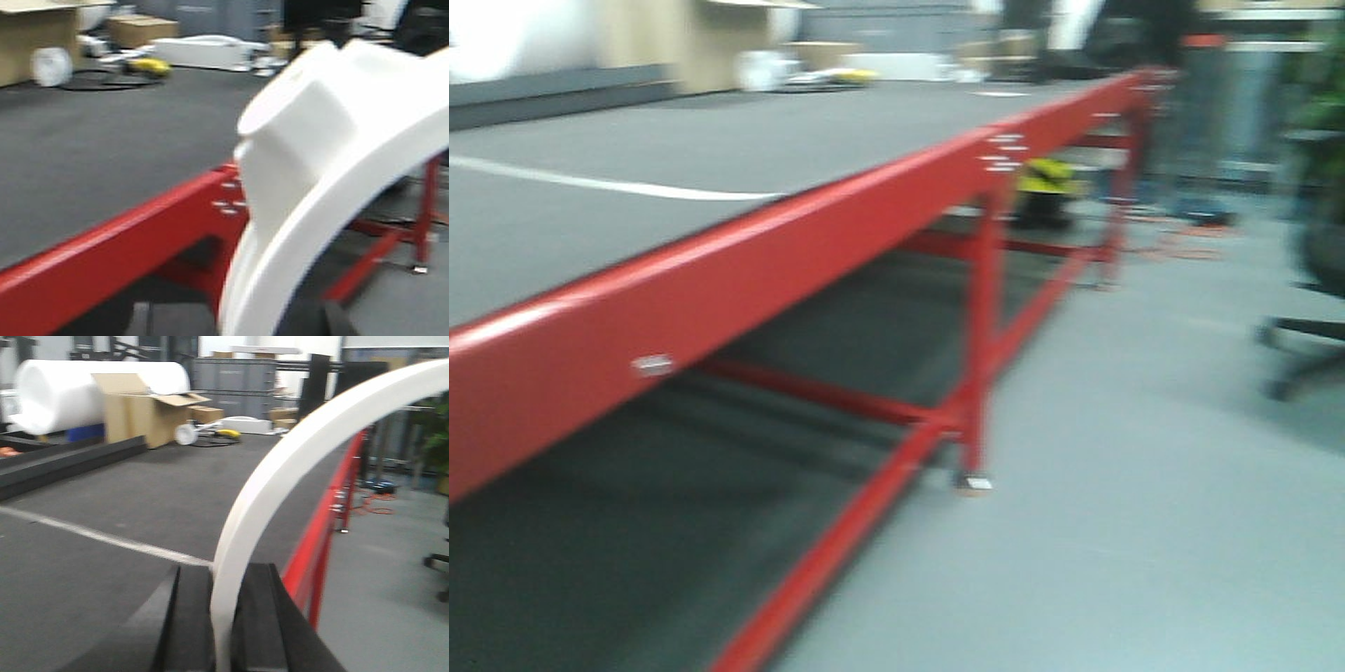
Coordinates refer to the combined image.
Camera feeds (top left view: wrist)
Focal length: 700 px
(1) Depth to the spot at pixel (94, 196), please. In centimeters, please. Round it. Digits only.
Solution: 114
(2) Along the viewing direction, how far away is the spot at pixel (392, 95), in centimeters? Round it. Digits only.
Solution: 10
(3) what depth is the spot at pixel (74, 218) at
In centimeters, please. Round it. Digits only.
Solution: 106
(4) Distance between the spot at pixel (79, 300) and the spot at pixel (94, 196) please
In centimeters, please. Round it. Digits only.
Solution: 21
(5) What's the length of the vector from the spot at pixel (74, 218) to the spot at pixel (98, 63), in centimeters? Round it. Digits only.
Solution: 124
